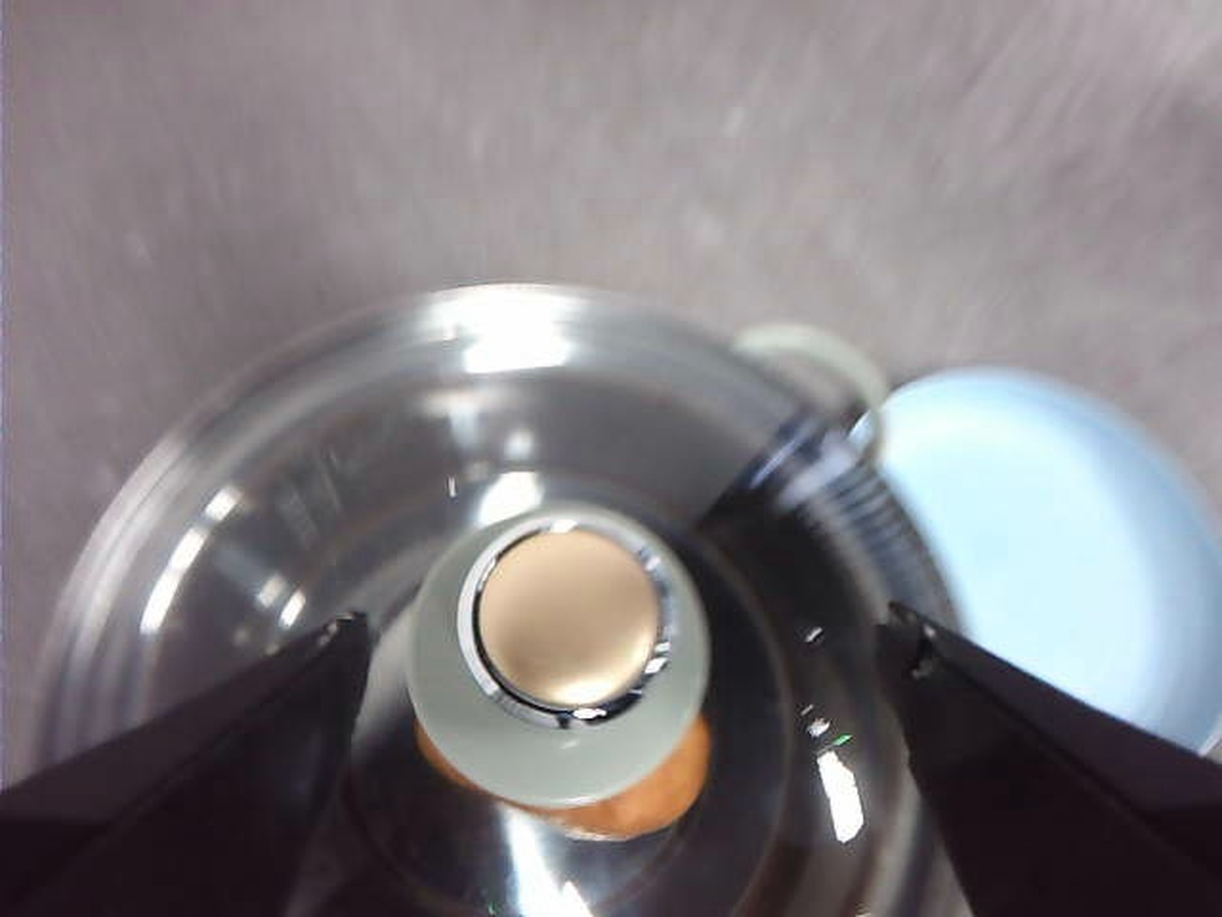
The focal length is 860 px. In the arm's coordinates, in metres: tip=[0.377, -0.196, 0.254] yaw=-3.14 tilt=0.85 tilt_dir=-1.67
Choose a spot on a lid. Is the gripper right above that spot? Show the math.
Lid: at (413, 430)
Spot straight below the gripper: (597, 706)
Gap right in the picture: about -0.053 m
Gap up in the picture: about 0.094 m
Picture right, in the arm's axes = (cos(yaw), sin(yaw)) = (cos(-3.14), sin(-3.14)) = (-1.000, -0.002)
Picture up, in the arm's axes = (-sin(yaw), cos(yaw)) = (0.002, -1.000)
Move = gap right * picture right + gap up * picture up = -0.053 * (-1.000, -0.002) + 0.094 * (0.002, -1.000) = (0.053, -0.094) m
Target = tip + move = (0.377, -0.196) + (0.053, -0.094) = (0.430, -0.290) m
Distance to move = sqrt(0.053^2 + (-0.094)^2) = 0.108 m
Lined up (within 0.02 m)? 0.108 >= 0.02, so no
